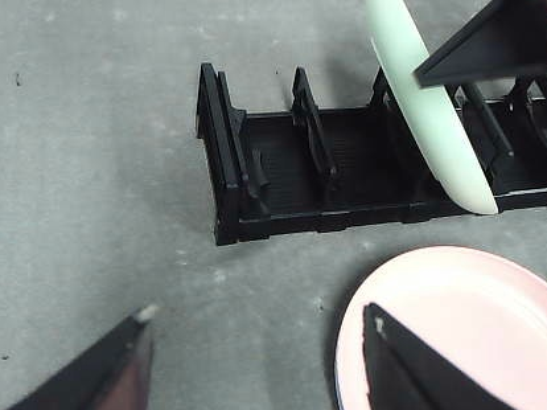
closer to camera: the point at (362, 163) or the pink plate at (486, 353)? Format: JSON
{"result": "pink plate at (486, 353)"}
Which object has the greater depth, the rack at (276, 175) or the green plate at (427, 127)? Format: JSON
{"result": "rack"}
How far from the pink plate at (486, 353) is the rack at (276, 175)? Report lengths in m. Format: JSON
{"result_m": 0.207}
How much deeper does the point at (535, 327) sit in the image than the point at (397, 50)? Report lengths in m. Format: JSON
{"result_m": 0.079}
